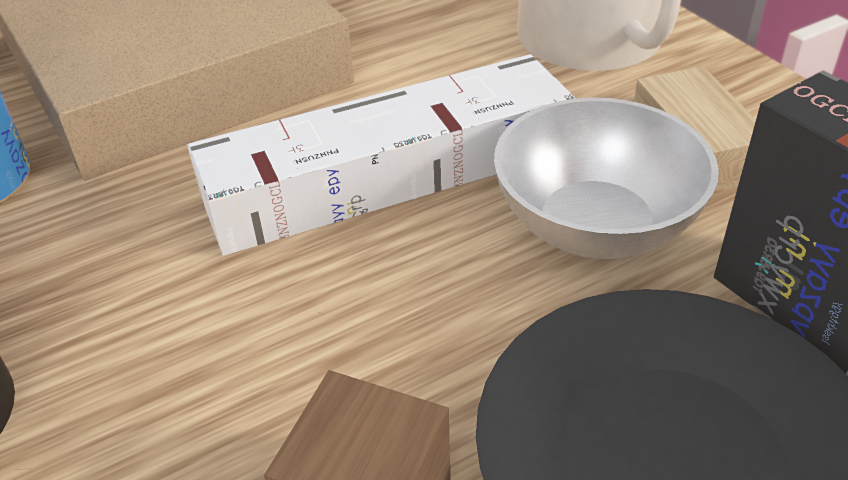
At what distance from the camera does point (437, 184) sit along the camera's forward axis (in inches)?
17.34

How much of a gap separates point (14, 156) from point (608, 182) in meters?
0.302

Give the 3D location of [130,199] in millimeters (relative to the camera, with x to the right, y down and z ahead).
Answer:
(-151, -21, 449)

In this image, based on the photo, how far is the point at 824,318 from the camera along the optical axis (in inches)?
13.69

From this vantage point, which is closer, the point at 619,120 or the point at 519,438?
the point at 519,438

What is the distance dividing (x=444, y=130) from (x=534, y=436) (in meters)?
0.163

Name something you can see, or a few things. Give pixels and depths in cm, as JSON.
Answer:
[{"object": "bowl", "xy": [604, 175], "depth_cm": 44.0}]

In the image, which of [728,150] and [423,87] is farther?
[423,87]

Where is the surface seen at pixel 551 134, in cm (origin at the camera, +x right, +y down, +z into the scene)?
(6.4, -5.3, 43.6)

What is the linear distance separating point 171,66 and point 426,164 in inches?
5.85

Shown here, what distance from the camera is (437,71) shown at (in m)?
0.528

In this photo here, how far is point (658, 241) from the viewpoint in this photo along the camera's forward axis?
373 millimetres

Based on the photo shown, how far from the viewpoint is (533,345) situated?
0.349 meters

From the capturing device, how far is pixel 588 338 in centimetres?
35.5

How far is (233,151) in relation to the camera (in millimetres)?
416

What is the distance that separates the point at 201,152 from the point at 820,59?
1627 mm

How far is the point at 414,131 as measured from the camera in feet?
1.387

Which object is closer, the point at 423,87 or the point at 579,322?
the point at 579,322
